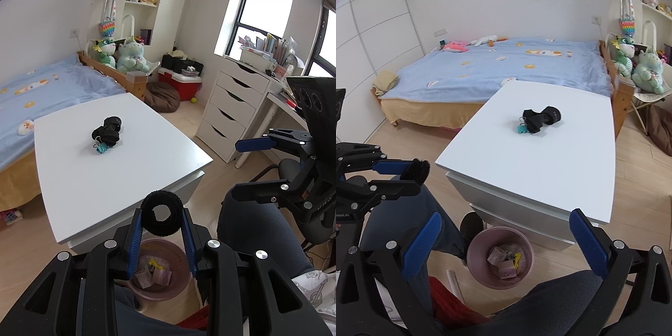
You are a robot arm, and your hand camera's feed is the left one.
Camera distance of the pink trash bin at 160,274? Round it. 51 centimetres
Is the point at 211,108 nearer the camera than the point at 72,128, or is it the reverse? The point at 72,128
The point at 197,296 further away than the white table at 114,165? Yes
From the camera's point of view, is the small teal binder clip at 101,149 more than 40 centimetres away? No
